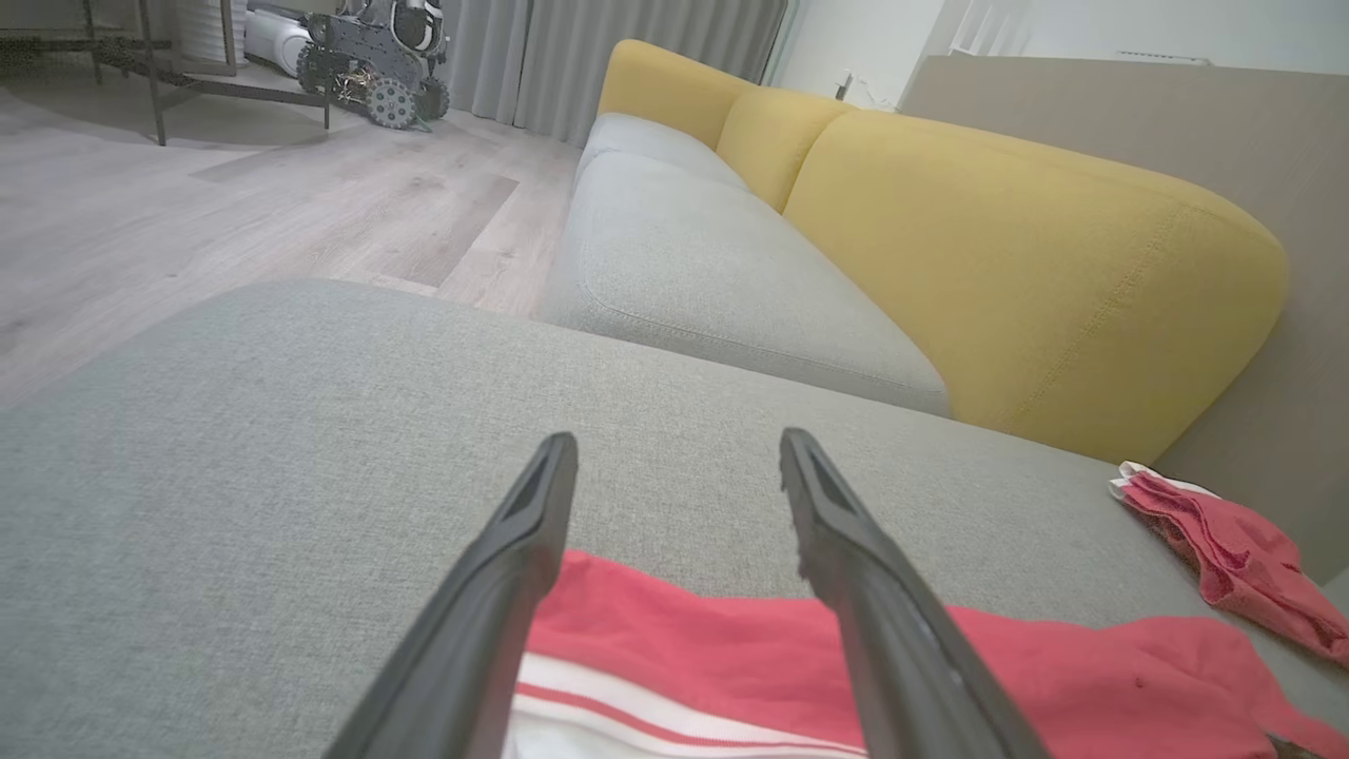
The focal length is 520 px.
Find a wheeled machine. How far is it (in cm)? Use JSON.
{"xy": [369, 53], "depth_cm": 226.6}
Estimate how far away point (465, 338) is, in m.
0.371
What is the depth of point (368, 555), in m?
0.206
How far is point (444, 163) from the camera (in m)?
2.055
